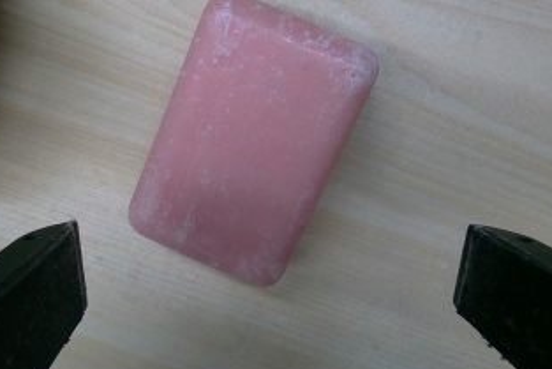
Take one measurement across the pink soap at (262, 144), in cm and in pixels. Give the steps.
Real span ≈ 5.1 cm
Endpoints: (169, 102), (328, 175)
Span in the image = √((328 - 169)² + (175 - 102)²) = 175 px
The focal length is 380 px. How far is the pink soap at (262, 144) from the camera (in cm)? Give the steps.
Distance = focal length · real span / span in the image = 380 · 5.1 / 175 = 11.1 cm
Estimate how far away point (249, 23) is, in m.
0.105
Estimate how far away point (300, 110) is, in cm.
10.6
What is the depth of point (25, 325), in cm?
6.8
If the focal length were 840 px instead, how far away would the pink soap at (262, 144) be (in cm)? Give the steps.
Distance = focal length · real span / span in the image = 840 · 5.1 / 175 = 24.5 cm
